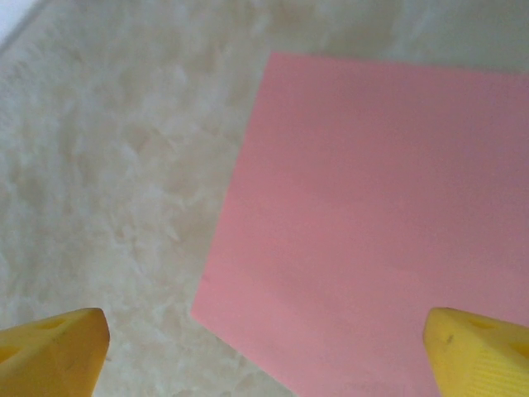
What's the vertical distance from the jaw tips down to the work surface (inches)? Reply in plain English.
I'd estimate 3.9 inches.

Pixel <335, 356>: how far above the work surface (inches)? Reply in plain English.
It's 0.0 inches up.

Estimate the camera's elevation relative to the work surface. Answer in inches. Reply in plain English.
The camera is at 7.1 inches.

